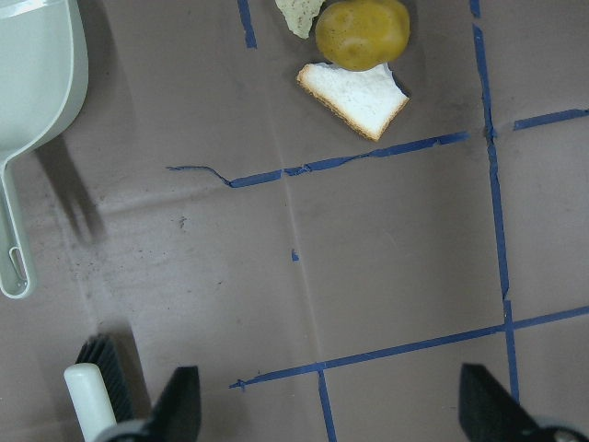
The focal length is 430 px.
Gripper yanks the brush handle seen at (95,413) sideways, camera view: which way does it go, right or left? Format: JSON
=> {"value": "right"}
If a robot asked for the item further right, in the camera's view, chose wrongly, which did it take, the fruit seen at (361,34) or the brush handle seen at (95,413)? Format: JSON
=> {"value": "the brush handle"}
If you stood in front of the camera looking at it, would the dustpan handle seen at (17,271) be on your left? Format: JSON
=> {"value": "no"}
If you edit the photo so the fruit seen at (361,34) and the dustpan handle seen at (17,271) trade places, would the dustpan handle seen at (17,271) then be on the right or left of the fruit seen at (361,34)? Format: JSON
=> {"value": "right"}
